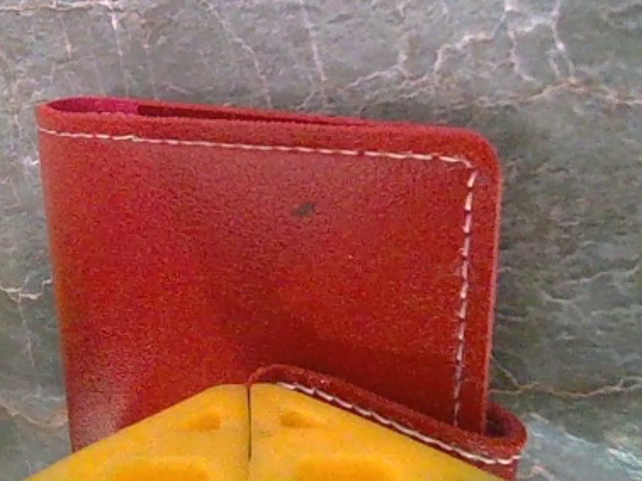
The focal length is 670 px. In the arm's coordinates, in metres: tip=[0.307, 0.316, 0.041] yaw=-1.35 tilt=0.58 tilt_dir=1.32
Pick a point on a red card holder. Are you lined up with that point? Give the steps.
Red card holder: pixel (233, 243)
Where the gripper would land: (274, 394)
Error right in the picture ≈ -0.006 m
Error up in the picture ≈ 0.023 m
Picture right, in the arm's axes = (cos(yaw), sin(yaw)) = (cos(-1.35), sin(-1.35)) = (0.219, -0.976)
Picture up, in the arm's axes = (-sin(yaw), cos(yaw)) = (0.976, 0.219)
Move = error right × picture right + error up × picture up = -0.006 × (0.219, -0.976) + 0.023 × (0.976, 0.219) = (0.021, 0.011) m
Target = tip + move = (0.307, 0.316) + (0.021, 0.011) = (0.328, 0.327) m
Length of the move = √(0.021² + 0.011²) = 0.024 m
Lined up (within 0.02 m)? 0.024 ≥ 0.02, so no
